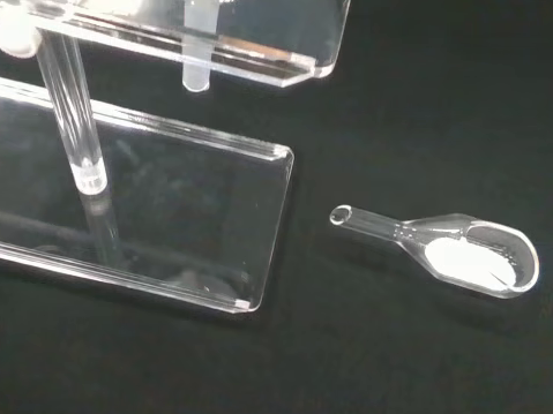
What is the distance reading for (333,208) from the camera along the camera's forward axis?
37.5cm

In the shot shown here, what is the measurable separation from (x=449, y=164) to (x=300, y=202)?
0.088 metres

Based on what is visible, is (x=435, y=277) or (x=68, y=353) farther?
(x=435, y=277)

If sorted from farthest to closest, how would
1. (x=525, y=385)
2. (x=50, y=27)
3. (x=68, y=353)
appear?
(x=525, y=385) → (x=68, y=353) → (x=50, y=27)

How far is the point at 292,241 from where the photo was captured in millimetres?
364

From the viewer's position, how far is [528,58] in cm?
43.5

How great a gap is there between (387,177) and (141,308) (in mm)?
150

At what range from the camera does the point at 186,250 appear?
0.353 metres

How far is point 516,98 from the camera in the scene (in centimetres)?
42.1

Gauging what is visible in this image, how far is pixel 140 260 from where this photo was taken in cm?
34.8

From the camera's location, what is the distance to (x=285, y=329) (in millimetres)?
344

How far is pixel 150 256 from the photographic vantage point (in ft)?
1.145

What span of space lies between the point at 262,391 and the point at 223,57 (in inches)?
7.43

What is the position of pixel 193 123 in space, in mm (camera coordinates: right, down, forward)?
(-46, -46, 386)

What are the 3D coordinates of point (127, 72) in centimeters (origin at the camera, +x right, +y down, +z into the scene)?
(-8.3, -7.6, 39.5)

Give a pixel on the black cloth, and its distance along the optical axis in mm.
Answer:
(427,412), 336 mm

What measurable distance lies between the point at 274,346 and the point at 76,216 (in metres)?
0.119

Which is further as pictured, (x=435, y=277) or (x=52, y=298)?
(x=435, y=277)
